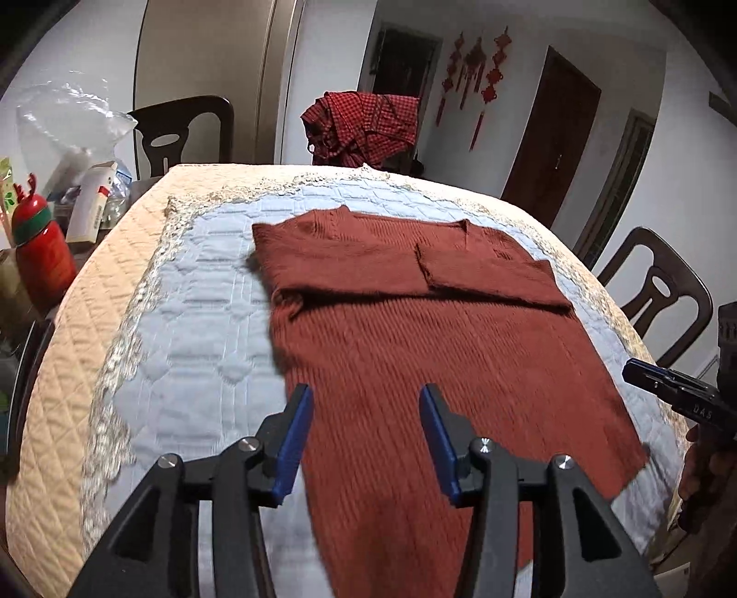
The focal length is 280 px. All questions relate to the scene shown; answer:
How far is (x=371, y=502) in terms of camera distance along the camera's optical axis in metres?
0.125

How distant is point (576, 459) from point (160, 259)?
0.423 metres

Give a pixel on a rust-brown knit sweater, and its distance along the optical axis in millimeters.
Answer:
(414, 350), 208 millimeters

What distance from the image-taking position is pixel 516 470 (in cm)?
6.2

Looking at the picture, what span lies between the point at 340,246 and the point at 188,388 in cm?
19.5

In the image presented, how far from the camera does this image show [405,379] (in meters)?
0.186

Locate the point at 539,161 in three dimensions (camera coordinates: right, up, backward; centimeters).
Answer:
(164.6, 145.3, -200.2)

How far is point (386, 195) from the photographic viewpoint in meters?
0.457

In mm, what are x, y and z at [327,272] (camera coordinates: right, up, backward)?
(-32, 38, -246)

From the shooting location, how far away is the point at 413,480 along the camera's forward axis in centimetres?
13.7

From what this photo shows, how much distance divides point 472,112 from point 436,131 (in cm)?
69.7

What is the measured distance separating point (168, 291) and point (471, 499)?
264 millimetres

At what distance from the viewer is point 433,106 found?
8.798 ft

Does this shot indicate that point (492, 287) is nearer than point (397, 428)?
No

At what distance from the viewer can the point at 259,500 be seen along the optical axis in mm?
63

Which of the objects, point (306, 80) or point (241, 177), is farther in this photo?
point (306, 80)

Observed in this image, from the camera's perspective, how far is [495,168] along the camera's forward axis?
210.7cm

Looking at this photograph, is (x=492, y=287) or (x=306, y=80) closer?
(x=492, y=287)
